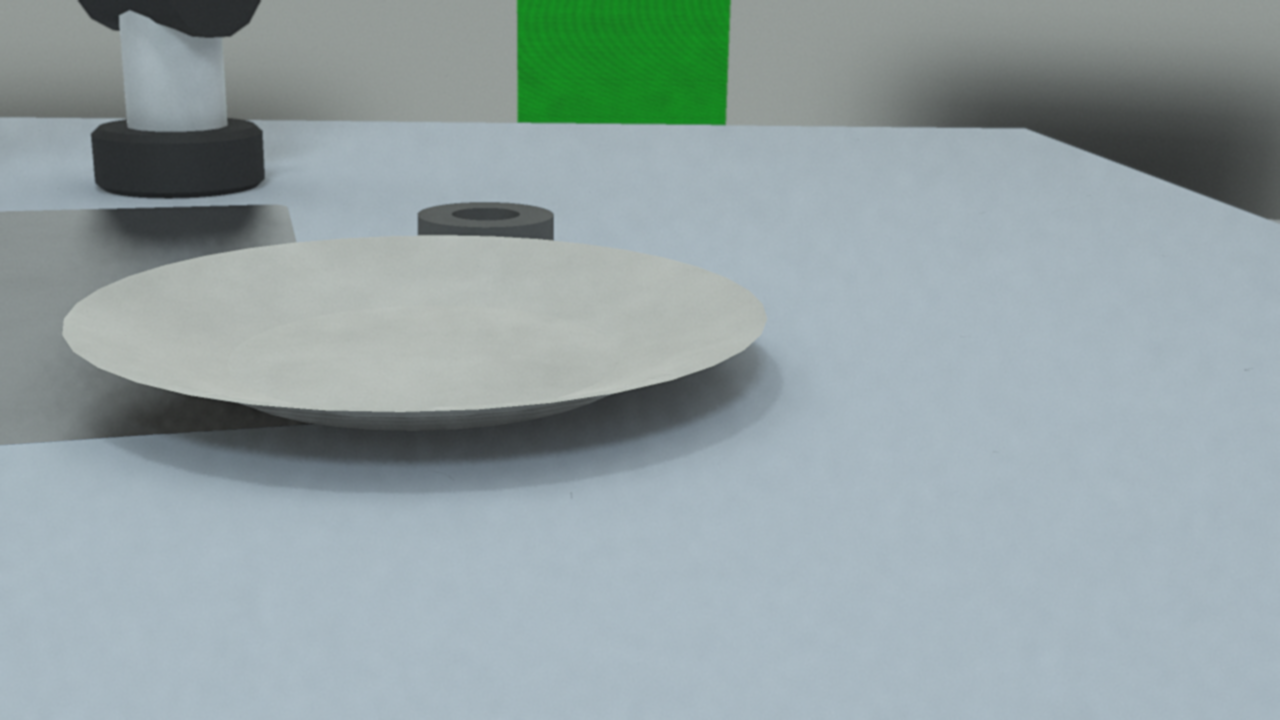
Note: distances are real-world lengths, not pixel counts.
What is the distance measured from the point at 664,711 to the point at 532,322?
27.7 cm

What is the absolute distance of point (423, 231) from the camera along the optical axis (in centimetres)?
65.2

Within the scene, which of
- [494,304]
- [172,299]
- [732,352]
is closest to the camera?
[732,352]

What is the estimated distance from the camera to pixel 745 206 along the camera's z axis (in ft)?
2.649

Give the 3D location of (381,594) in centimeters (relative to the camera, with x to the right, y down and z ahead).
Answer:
(-5.9, 5.3, 32.4)

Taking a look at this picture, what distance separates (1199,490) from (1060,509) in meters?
0.046

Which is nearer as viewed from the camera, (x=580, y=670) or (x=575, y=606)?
(x=580, y=670)

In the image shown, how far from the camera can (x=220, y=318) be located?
0.516 meters

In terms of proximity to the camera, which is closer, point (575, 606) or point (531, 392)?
point (575, 606)

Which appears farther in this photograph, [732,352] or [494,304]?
[494,304]

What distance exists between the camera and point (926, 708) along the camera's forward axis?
28.1 centimetres

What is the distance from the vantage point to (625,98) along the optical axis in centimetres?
369.3

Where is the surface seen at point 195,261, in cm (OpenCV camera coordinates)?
(-17.0, -3.8, 54.6)

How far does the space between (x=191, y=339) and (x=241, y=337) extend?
0.022m

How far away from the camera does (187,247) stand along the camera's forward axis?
671mm

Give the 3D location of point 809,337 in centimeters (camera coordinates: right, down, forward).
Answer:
(6.4, -0.9, 54.3)

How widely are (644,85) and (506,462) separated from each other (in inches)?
132.40

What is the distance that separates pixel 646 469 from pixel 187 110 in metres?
0.497

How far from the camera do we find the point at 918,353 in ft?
1.722

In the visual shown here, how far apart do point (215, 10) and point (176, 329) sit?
349 millimetres

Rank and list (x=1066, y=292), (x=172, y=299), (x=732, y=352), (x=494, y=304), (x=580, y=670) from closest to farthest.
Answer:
(x=580, y=670) → (x=732, y=352) → (x=172, y=299) → (x=494, y=304) → (x=1066, y=292)

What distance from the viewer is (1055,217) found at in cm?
79.6

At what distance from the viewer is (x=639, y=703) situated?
0.281 m
